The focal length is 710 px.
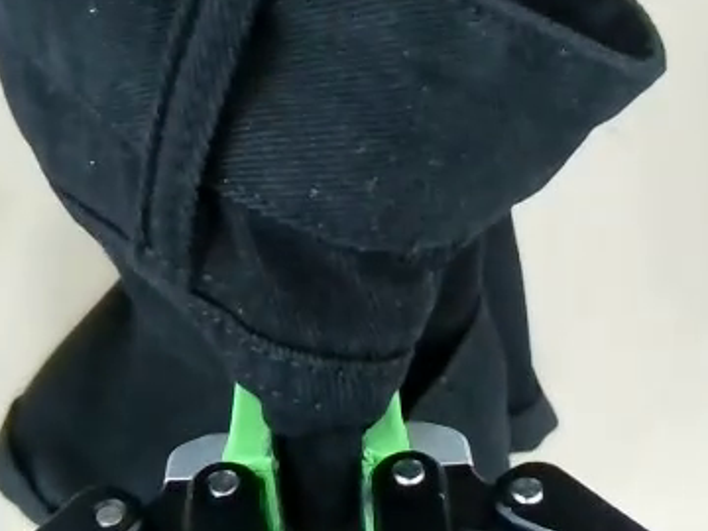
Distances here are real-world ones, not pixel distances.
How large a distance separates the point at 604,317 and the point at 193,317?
0.248 m

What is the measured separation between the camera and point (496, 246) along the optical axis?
0.963 feet

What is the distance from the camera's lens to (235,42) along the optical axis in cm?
9.4

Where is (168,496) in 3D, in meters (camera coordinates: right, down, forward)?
(-0.029, 0.036, 0.105)

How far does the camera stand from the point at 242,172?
102 mm

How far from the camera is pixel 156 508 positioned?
103 mm

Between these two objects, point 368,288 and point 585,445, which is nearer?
point 368,288

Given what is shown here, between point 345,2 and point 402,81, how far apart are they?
0.014 metres

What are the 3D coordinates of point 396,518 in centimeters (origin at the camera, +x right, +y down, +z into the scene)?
(0.6, 3.6, 9.8)

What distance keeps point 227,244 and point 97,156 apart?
2.9cm

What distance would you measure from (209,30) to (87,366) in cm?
20.3

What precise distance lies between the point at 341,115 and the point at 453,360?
0.081 meters

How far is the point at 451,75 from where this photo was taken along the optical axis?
99 millimetres

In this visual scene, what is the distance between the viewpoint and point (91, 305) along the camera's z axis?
0.292 meters

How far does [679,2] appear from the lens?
0.280m

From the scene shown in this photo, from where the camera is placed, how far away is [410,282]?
4.49 inches

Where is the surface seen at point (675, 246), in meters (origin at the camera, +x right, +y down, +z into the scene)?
(0.149, -0.007, 0.310)

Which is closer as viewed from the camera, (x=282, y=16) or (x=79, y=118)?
(x=282, y=16)

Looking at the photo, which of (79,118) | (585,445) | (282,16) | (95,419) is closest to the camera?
(282,16)

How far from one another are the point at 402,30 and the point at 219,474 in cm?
7.1

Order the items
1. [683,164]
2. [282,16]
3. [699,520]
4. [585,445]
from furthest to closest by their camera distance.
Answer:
[699,520] → [585,445] → [683,164] → [282,16]

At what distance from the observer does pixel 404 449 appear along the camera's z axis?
4.54 inches

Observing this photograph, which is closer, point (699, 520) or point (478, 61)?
point (478, 61)
